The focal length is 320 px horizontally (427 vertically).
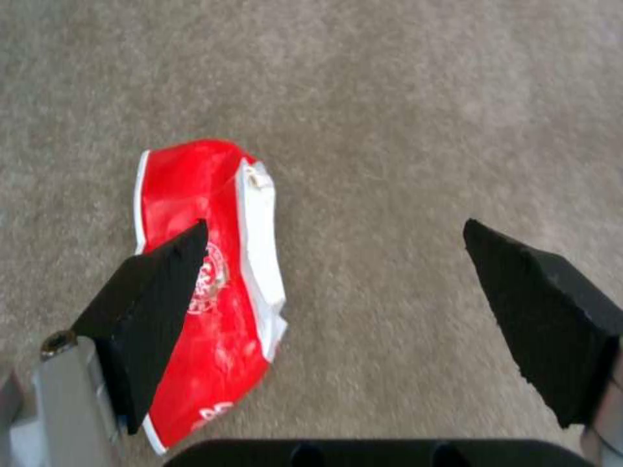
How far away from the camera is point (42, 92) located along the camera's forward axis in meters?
0.280

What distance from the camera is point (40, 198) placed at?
0.258 meters

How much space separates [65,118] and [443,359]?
365 mm

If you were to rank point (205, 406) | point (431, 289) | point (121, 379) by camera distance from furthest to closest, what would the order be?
point (431, 289)
point (205, 406)
point (121, 379)

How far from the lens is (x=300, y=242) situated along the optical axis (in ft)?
0.908

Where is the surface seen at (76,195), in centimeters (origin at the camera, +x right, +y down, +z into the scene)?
(-19.7, -2.4, 26.2)

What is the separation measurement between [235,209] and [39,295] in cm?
16.4

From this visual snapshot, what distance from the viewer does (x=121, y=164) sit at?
0.896 ft

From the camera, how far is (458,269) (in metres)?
0.289

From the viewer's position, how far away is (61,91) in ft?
0.927

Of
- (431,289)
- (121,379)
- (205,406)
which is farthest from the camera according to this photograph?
(431,289)

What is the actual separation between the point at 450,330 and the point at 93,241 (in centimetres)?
30.4

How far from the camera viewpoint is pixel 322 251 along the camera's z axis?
27.7 centimetres

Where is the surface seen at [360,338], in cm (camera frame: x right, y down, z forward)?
(4.0, 6.6, 26.3)

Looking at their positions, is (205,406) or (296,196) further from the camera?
(296,196)

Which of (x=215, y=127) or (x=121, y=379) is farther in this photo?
(x=215, y=127)

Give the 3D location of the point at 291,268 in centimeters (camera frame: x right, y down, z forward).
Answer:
(-1.8, 2.3, 27.0)

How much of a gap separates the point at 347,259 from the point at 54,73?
29.4cm

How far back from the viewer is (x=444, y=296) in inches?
11.07

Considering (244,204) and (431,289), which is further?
(431,289)

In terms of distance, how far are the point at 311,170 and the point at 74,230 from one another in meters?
0.201

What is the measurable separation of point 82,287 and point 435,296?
29.1cm

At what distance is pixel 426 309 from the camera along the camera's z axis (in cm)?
27.6
